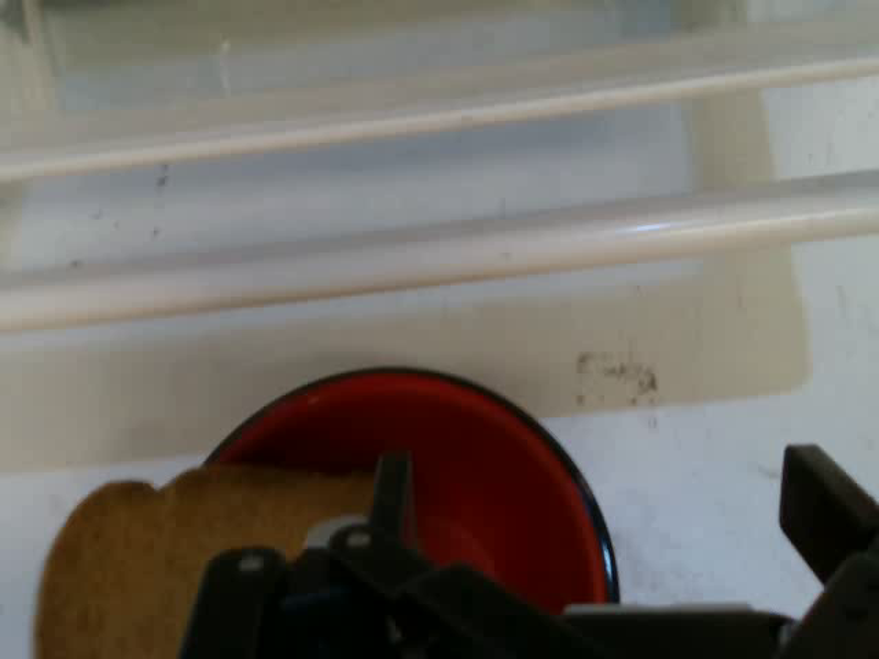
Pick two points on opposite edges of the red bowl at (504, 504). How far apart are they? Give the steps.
Actual size ≈ 12.7 cm
Edges: (282, 397), (610, 541)
Apparent size = √((610 − 282)² + (541 − 397)²) = 358 px
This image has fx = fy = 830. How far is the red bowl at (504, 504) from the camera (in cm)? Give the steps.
Distance from the camera = focal length × actual size / apparent size = 830 × 12.7 / 358 = 29.4 cm
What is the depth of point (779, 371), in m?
0.351
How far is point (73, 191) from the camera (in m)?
0.424
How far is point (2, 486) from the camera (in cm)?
36.7
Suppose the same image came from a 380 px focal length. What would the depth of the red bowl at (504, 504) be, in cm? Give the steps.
Distance from the camera = focal length × actual size / apparent size = 380 × 12.7 / 358 = 13.5 cm
